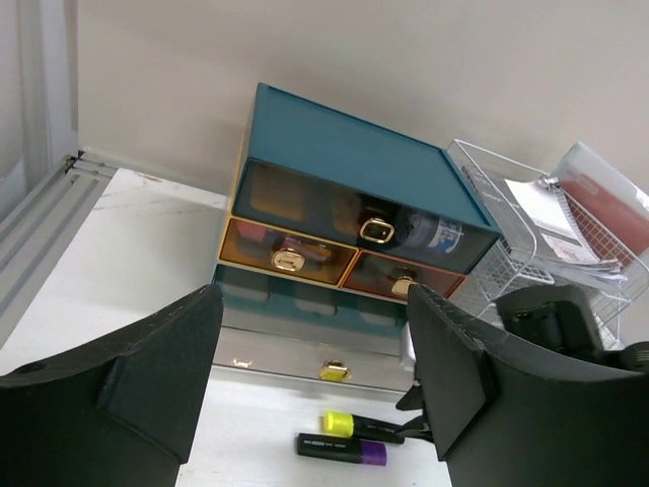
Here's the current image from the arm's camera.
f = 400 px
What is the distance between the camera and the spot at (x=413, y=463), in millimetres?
About 472 mm
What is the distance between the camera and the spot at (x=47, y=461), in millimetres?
About 62 mm
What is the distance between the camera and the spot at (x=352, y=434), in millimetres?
About 462 mm
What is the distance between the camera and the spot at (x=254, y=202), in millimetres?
About 438 mm
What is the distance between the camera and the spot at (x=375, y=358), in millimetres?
About 575 mm
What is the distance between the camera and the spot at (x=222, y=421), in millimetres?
About 425 mm
